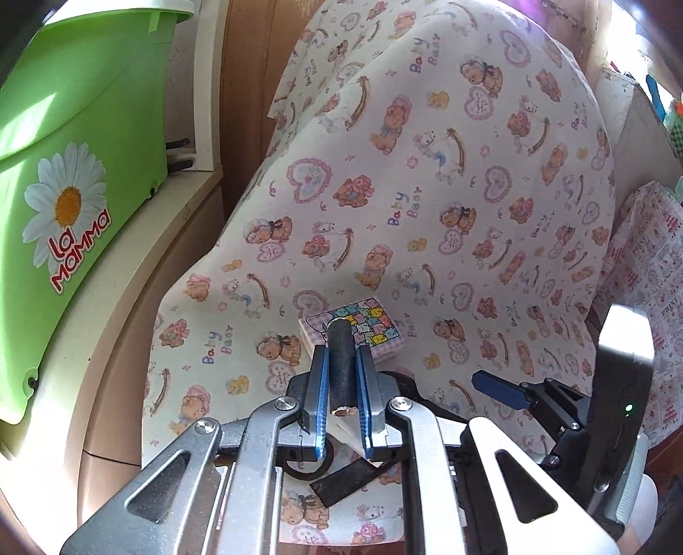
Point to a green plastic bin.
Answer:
(81, 141)

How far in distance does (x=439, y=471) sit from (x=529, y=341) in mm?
301

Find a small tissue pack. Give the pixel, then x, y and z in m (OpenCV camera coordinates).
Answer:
[376, 329], at (0.029, 0.035, 0.206)

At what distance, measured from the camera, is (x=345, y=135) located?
0.509 feet

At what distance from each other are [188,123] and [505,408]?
537 mm

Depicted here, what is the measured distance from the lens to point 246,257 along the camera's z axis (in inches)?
8.05

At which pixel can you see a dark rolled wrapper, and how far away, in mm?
(340, 363), 116 mm

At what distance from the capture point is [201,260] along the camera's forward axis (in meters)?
0.195

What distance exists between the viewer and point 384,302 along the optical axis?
0.848ft

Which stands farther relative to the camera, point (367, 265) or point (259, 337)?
point (367, 265)

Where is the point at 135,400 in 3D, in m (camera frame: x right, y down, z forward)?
(-0.228, 0.129, 0.205)

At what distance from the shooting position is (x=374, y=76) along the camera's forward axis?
0.437 ft

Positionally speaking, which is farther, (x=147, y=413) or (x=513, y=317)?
(x=513, y=317)

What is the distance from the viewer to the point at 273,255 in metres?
0.221

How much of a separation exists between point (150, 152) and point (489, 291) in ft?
1.504

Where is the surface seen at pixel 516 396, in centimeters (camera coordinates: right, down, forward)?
(13.7, 8.6, 15.6)

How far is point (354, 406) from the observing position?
101 mm

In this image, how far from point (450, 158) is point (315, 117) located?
0.111 m

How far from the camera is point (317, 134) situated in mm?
152

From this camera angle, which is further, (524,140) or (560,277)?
(560,277)
